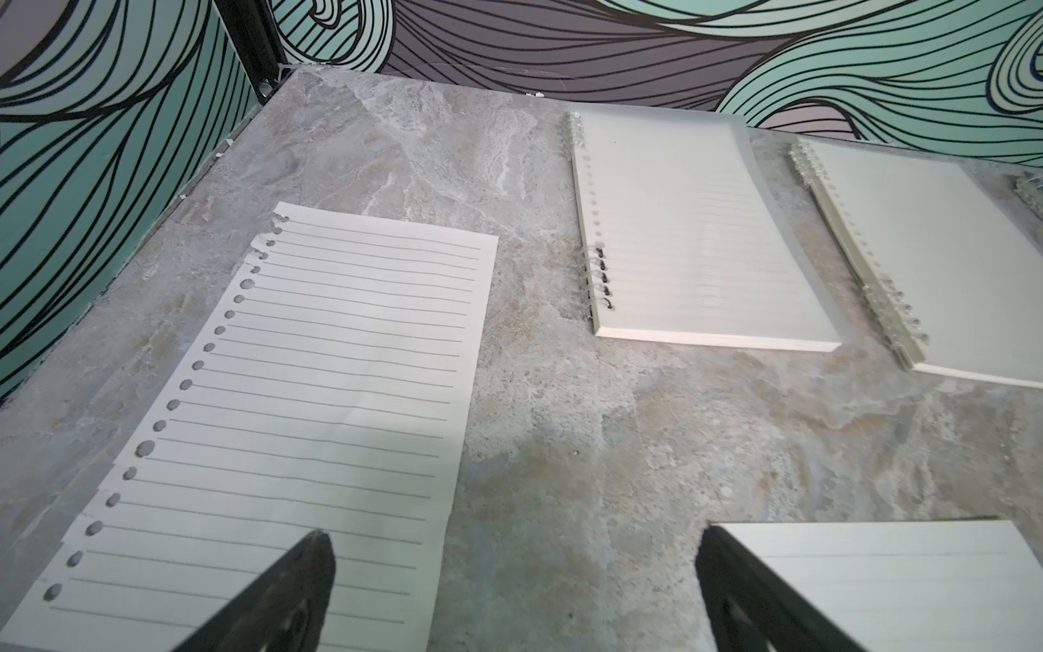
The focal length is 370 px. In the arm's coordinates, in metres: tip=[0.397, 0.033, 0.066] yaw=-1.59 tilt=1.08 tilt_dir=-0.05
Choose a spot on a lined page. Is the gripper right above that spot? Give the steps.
Lined page: pixel (299, 431)
Spot straight below the gripper: (506, 561)
Offset right in the picture ~ -0.098 m
Offset up in the picture ~ 0.048 m
Picture right, in the arm's axes = (cos(yaw), sin(yaw)) = (cos(-1.59), sin(-1.59)) = (-0.019, -1.000)
Picture up, in the arm's axes = (-sin(yaw), cos(yaw)) = (1.000, -0.019)
Move = offset right * picture right + offset up * picture up = -0.098 * (-0.019, -1.000) + 0.048 * (1.000, -0.019) = (0.050, 0.097) m
New position = tip + move = (0.397, 0.033) + (0.050, 0.097) = (0.447, 0.130) m
Length of the move = sqrt(0.050**2 + 0.097**2) = 0.109 m
Lined up (within 0.02 m)? 0.109 >= 0.02, so no
